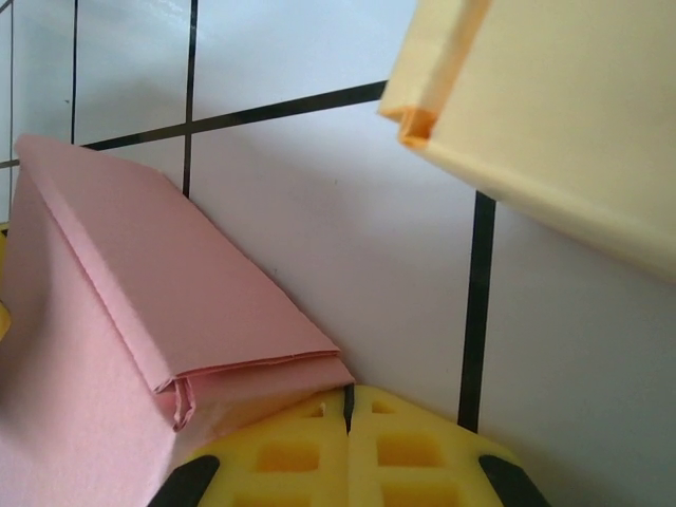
| depth to the spot at (221, 338) | 3.0 inches |
| estimated 3D distance, the spot at (494, 47) to the spot at (346, 57) | 2.8 inches |
| the spot at (221, 338) distance from the spot at (121, 187) | 2.5 inches |
| depth to the spot at (244, 346) | 3.0 inches |
| depth at the spot at (264, 148) | 4.5 inches |
| the spot at (251, 267) depth | 4.4 inches |
